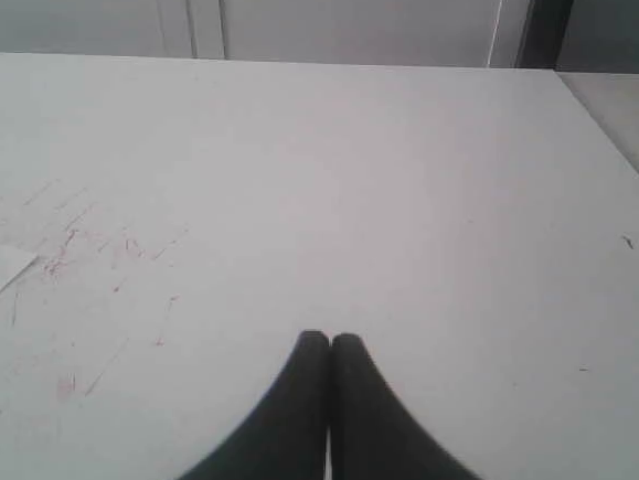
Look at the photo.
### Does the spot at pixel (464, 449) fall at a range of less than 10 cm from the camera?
No

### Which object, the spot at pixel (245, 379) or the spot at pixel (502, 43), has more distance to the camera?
The spot at pixel (502, 43)

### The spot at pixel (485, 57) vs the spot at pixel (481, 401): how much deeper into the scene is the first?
44.2 cm

